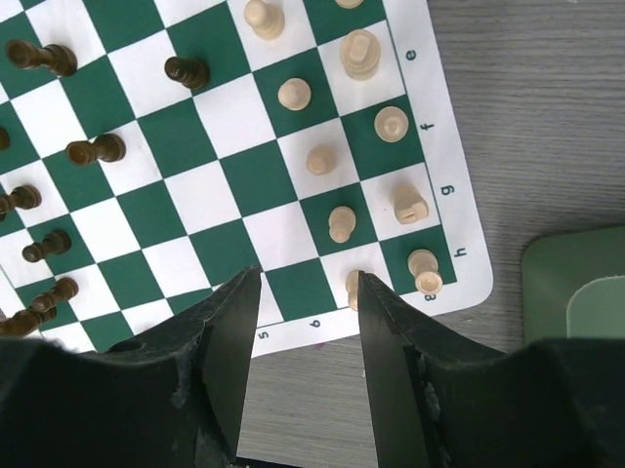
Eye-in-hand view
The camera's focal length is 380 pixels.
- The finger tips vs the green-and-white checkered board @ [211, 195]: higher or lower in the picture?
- The finger tips are lower in the picture.
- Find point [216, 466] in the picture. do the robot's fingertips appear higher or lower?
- In the picture, the robot's fingertips appear higher than point [216, 466].
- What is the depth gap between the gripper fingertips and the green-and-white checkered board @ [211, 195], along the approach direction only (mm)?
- 82 mm along the approach axis.
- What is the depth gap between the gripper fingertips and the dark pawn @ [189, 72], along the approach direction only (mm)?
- 100 mm along the approach axis.
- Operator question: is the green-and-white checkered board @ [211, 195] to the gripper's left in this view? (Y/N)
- Y
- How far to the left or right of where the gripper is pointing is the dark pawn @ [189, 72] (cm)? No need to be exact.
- Probably 6 cm left.
